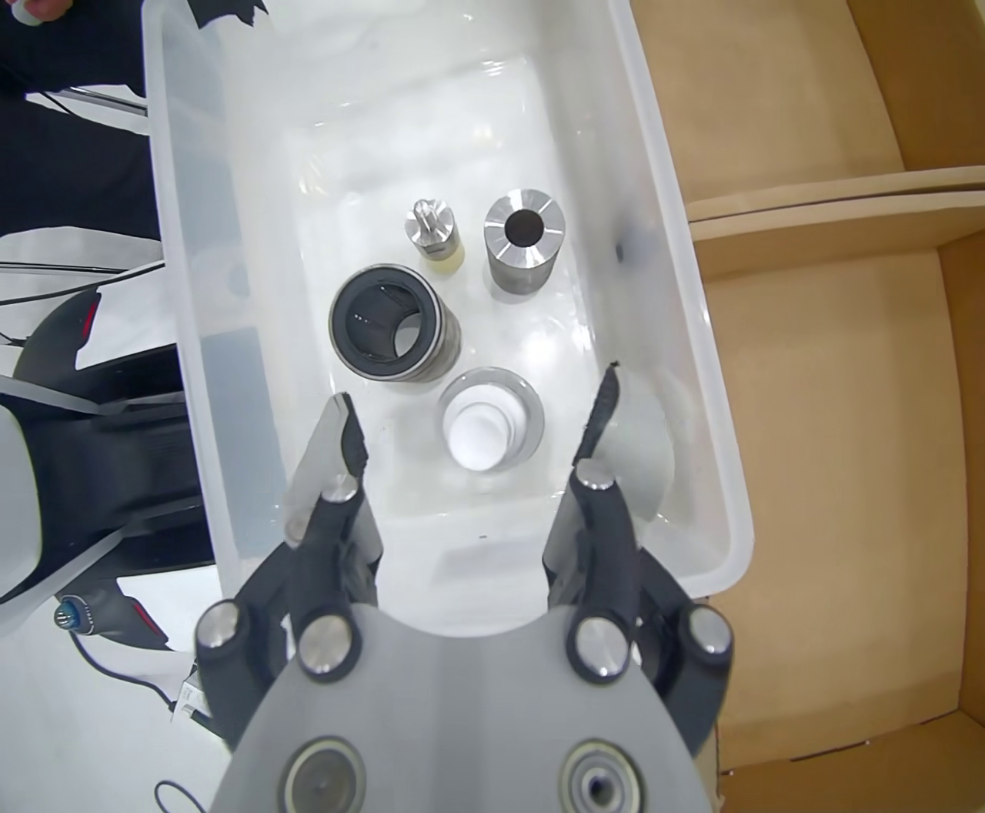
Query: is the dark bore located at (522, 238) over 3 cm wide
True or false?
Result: False.
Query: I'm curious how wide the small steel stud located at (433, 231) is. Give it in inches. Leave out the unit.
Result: 1.0
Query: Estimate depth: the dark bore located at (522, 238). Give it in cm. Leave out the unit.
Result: 17.3
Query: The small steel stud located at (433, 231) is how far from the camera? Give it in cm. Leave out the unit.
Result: 17.9
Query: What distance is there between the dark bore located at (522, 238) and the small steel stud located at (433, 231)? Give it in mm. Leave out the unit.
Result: 44
